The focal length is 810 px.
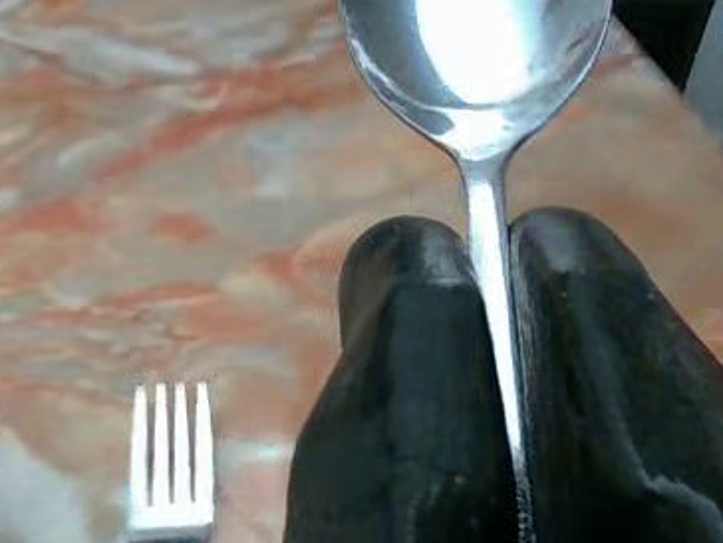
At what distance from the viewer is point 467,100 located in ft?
0.386

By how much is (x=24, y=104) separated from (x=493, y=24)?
34.9 centimetres

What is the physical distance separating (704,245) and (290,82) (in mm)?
230

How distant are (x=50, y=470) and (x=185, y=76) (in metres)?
0.259

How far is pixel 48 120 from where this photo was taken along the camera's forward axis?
0.395 m

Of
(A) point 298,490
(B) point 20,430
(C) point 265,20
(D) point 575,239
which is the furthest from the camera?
(C) point 265,20

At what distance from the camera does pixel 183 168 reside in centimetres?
36.7

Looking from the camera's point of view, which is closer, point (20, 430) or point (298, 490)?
point (298, 490)

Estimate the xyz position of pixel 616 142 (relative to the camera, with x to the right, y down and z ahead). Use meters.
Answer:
(0.133, -0.068, 0.410)

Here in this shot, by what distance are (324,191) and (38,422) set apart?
0.160 meters

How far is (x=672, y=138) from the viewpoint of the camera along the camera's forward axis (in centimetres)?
41.8

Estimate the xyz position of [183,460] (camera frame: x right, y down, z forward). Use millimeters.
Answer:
(-53, 56, 239)

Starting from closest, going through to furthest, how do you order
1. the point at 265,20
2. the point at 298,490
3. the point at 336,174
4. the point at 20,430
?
the point at 298,490, the point at 20,430, the point at 336,174, the point at 265,20

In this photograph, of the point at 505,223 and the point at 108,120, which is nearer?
the point at 505,223

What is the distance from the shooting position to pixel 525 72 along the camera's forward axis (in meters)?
0.117

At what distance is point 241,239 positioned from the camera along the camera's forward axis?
0.329 m

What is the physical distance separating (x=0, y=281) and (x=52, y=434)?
0.270ft

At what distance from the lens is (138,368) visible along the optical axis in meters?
0.271

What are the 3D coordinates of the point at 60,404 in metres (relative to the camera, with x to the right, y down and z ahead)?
(-0.097, 0.043, 0.257)

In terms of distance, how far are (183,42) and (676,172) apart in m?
0.286

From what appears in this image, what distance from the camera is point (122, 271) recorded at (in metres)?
0.309

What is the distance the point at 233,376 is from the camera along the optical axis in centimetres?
27.0

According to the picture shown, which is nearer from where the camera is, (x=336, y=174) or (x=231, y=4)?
(x=336, y=174)
